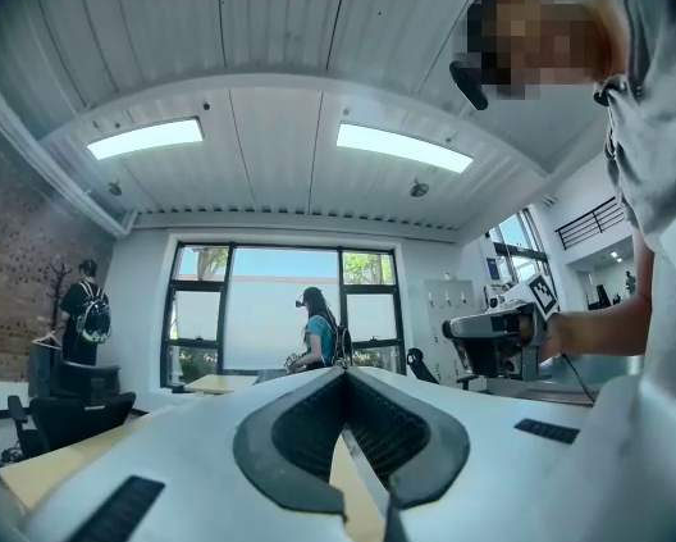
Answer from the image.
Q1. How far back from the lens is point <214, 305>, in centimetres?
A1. About 206.8 centimetres from the camera.

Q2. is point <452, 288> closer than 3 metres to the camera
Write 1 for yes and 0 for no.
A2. 1

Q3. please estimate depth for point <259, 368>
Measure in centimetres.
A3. About 199.5 centimetres from the camera.

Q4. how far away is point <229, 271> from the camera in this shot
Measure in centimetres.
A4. Point <229, 271> sits about 222.6 centimetres away.

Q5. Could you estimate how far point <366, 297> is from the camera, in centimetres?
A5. 258.5 centimetres from the camera.

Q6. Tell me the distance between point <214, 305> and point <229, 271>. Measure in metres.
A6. Looks like 0.459 metres.

